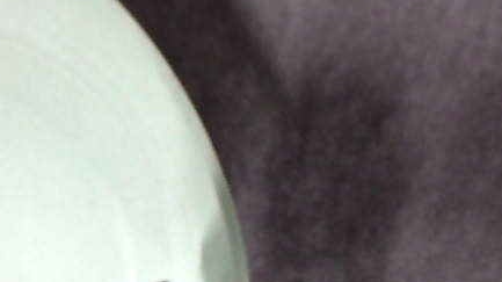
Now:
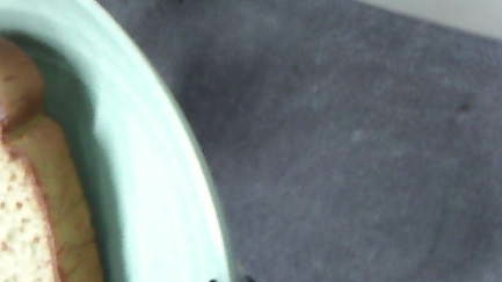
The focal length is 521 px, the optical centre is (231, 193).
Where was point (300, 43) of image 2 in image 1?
out of view
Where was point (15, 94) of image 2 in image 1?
out of view
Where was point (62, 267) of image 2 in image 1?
out of view
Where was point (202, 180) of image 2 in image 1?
moved
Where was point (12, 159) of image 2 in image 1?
out of view
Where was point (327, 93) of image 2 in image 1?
out of view
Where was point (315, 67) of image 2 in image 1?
out of view
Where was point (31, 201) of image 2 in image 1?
out of view
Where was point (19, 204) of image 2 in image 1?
out of view
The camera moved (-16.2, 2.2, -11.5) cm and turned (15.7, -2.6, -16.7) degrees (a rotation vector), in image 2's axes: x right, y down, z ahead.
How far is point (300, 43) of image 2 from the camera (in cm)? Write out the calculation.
Match in image 1: out of view, so can't triangulate
Estimated depth ≈ 31.3 cm
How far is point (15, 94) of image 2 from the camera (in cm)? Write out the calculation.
Match in image 1: out of view, so can't triangulate
Estimated depth ≈ 15.7 cm
